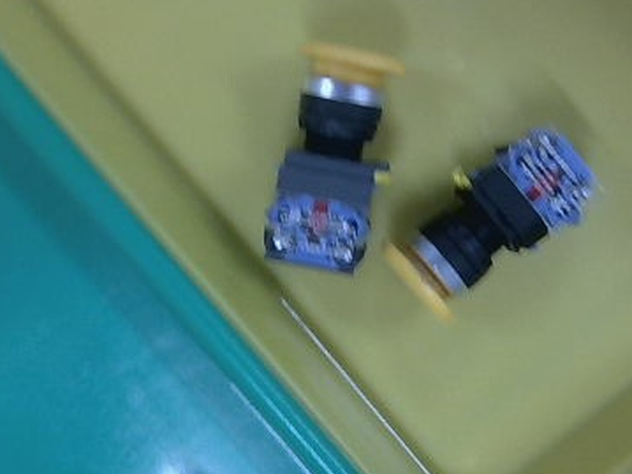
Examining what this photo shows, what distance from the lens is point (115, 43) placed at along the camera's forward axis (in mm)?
309

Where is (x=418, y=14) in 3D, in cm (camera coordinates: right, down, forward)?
(3.8, -8.2, 30.2)

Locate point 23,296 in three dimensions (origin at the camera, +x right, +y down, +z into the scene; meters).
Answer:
(-0.109, 0.023, 0.316)

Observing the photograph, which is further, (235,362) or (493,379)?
(493,379)

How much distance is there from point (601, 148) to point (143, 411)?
0.200 metres

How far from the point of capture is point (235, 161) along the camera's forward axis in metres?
0.311

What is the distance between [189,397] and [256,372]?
0.043 m

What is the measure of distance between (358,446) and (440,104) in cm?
13.0

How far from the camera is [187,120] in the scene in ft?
1.019

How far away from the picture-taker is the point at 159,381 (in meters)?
0.316

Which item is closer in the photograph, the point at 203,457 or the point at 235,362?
the point at 235,362

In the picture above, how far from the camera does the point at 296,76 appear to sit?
12.09 inches

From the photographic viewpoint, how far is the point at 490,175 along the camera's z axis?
276 mm

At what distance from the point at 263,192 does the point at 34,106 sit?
84 millimetres

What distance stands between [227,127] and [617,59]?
0.147m

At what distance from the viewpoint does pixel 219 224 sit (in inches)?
12.35

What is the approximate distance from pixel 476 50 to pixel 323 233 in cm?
9.1

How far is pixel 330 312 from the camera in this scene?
0.315m

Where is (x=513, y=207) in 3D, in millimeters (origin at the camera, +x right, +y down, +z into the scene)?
(67, -10, 275)

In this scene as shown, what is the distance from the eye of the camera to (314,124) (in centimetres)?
28.1

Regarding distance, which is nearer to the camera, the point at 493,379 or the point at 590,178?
the point at 590,178
